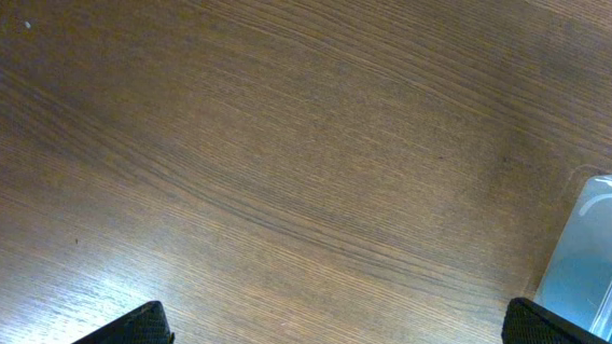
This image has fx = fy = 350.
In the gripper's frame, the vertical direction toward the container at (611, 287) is down.
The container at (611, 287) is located 20.5 cm from the end effector's fingertips.
